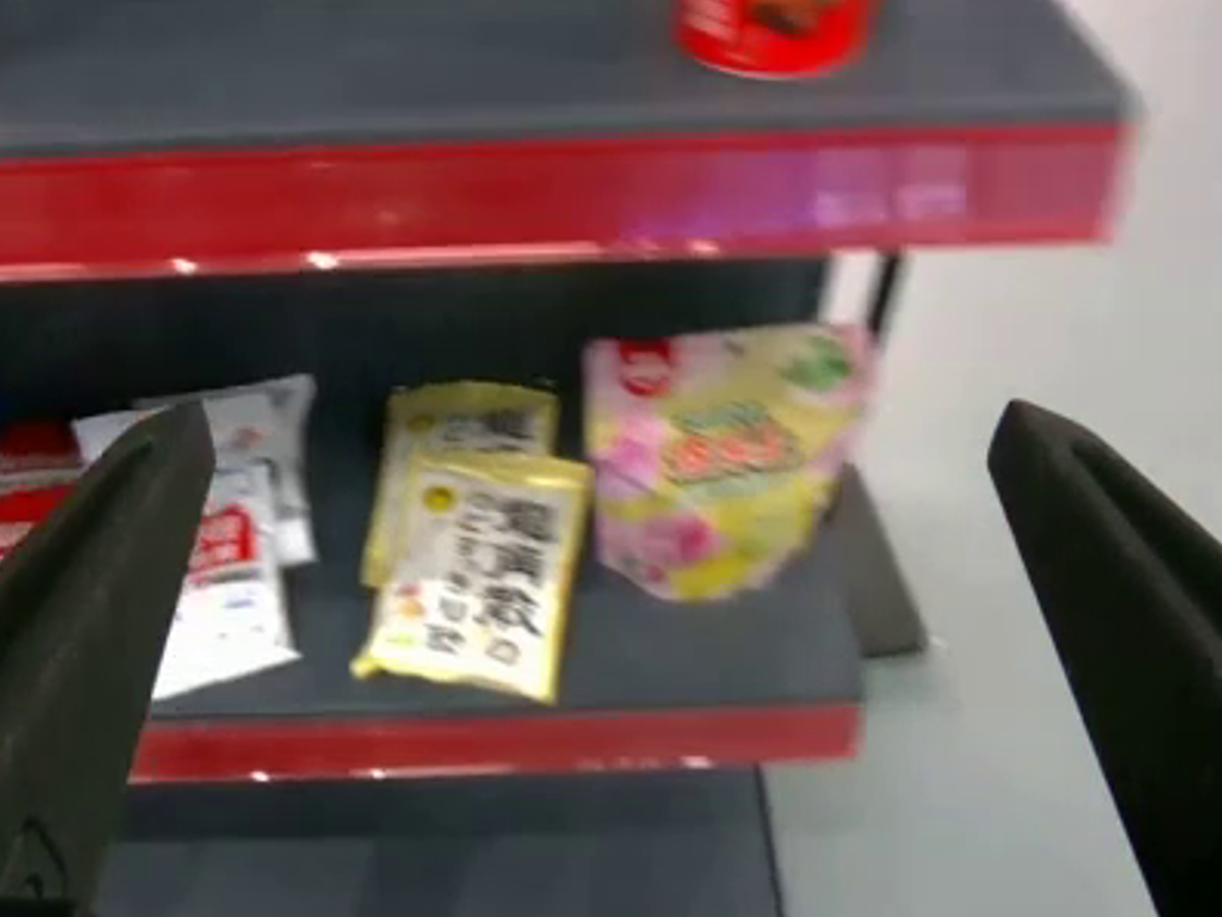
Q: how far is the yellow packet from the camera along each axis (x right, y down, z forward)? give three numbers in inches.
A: [-1.5, 3.8, 26.8]
